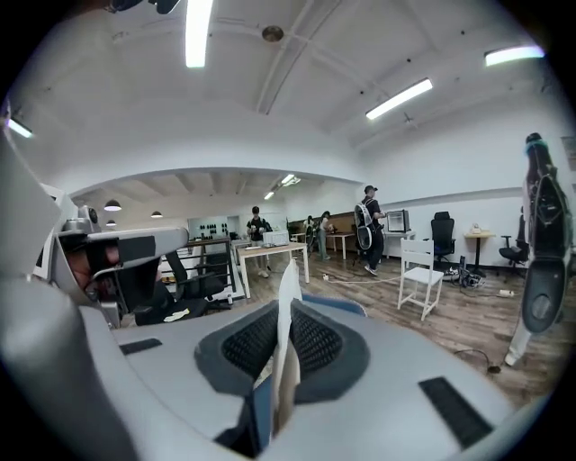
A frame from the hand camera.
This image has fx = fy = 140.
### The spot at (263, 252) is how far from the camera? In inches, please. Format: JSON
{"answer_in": 80.7}

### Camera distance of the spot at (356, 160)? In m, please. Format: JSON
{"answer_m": 3.116}

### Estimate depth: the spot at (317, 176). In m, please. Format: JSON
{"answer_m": 2.726}

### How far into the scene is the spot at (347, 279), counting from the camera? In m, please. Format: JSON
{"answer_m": 2.314}

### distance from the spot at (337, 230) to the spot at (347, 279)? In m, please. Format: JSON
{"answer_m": 2.481}

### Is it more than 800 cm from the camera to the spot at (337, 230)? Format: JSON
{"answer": false}

